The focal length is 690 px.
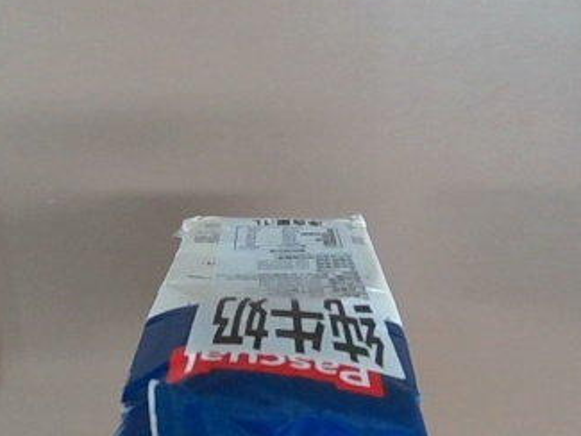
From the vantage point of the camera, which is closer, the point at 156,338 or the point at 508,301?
the point at 156,338

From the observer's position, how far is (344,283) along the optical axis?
21.3 centimetres

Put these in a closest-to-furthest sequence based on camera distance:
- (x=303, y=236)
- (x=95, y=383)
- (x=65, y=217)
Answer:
1. (x=303, y=236)
2. (x=65, y=217)
3. (x=95, y=383)

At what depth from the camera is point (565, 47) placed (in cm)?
45.5

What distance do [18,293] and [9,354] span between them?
0.05 metres

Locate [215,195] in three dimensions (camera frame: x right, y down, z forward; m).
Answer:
(-0.052, -0.015, 0.488)

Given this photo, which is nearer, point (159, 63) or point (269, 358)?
point (269, 358)

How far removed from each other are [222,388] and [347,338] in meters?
0.04

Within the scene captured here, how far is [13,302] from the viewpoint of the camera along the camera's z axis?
513 millimetres

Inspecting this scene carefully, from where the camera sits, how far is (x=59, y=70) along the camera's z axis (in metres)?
0.47

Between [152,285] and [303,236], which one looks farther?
[152,285]

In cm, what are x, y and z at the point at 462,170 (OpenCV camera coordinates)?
(11.9, -3.2, 47.7)

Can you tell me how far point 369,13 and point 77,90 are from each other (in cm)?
19.9

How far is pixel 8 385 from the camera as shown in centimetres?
53.0

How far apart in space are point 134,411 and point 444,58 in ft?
1.25

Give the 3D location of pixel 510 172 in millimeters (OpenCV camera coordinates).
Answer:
(152, -31, 476)

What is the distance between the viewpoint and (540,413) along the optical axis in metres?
0.52

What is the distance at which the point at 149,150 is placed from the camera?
48.1cm

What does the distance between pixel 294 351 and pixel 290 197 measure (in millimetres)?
332

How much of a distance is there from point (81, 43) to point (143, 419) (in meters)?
0.39

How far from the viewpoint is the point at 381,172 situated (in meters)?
0.48

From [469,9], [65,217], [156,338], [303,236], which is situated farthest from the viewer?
[65,217]

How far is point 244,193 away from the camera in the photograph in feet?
1.60
